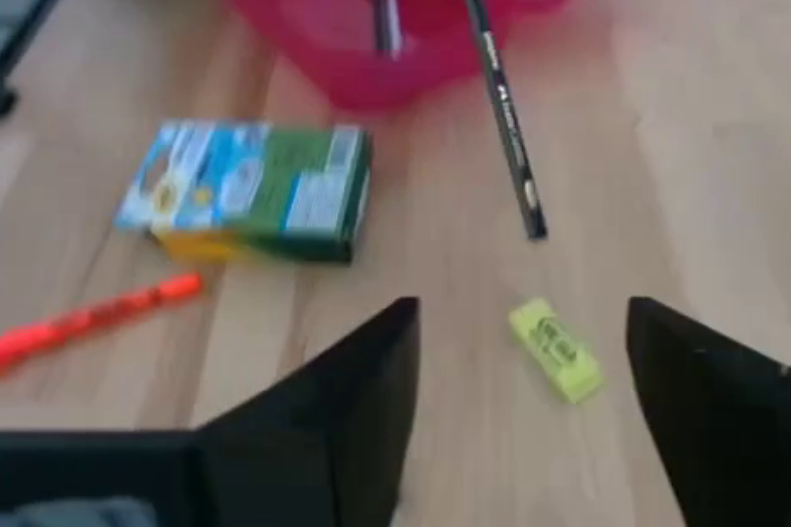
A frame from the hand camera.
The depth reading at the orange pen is 26.0 centimeters.
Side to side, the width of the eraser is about 2.1 centimeters.
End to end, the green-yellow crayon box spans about 12.1 centimeters.
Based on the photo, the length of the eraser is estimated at 5.0 centimeters.
